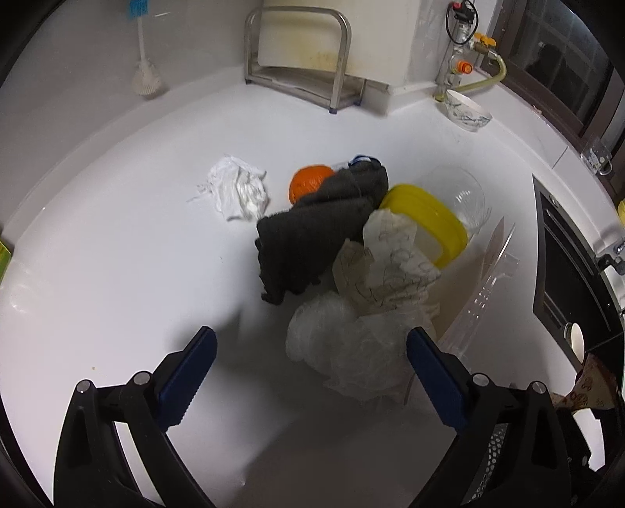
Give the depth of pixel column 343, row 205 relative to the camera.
Roughly 15.6 centimeters
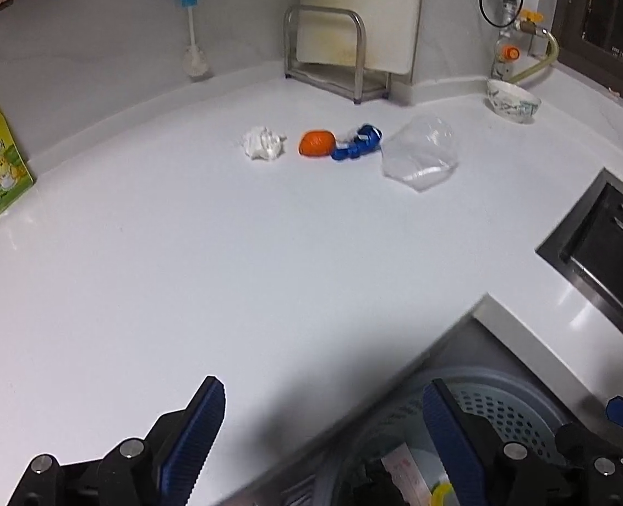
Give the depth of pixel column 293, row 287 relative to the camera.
Roughly 26.5 centimeters
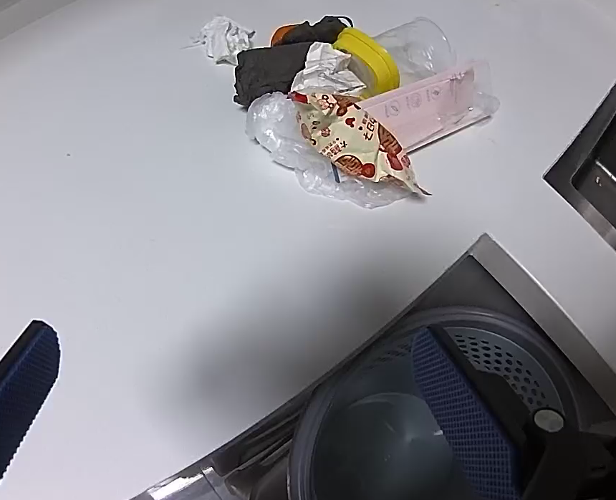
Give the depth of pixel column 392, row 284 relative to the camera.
Roughly 30.7 centimeters
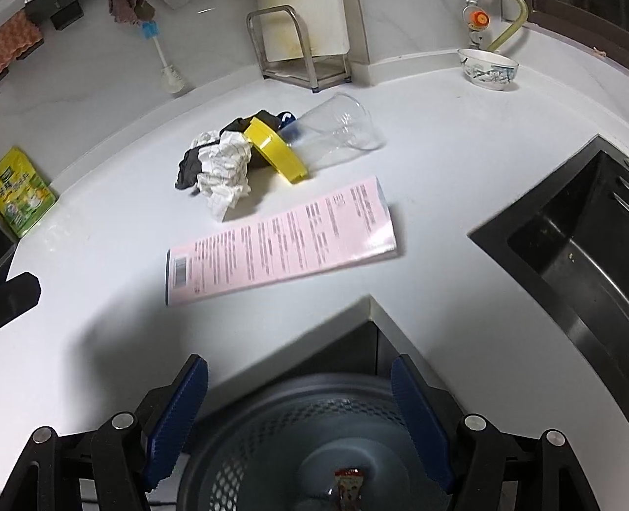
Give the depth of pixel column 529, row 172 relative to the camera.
Roughly 26.2 centimeters
